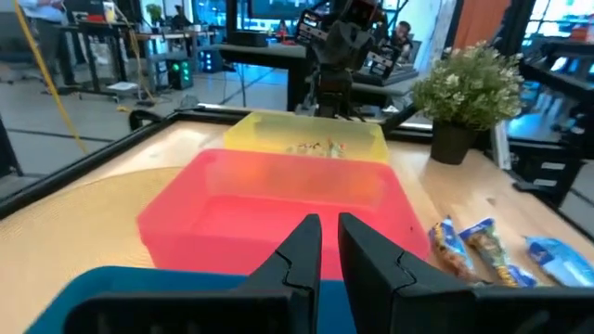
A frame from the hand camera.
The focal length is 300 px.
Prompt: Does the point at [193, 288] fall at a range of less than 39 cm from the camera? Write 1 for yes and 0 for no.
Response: 1

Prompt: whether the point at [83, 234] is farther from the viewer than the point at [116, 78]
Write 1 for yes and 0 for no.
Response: 0

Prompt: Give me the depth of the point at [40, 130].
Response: 309 cm.

